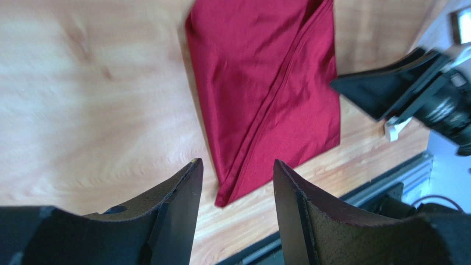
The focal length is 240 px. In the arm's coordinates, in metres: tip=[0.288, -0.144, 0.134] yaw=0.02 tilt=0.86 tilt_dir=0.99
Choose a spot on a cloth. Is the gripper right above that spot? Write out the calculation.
Cloth: pixel (260, 41)
Going straight down, the gripper lands at: (173, 132)
Error right in the picture ≈ 0.109 m
Error up in the picture ≈ 0.102 m
Picture right, in the arm's axes = (cos(yaw), sin(yaw)) = (cos(0.02), sin(0.02)) = (1.000, 0.020)
Picture up, in the arm's axes = (-sin(yaw), cos(yaw)) = (-0.020, 1.000)
Move = error right × picture right + error up × picture up = 0.109 × (1.000, 0.020) + 0.102 × (-0.020, 1.000) = (0.107, 0.104) m
Goal = tip + move = (0.288, -0.144) + (0.107, 0.104) = (0.395, -0.040) m
Length of the move = √(0.107² + 0.104²) = 0.149 m
Lined up (within 0.02 m)? 0.149 ≥ 0.02, so no
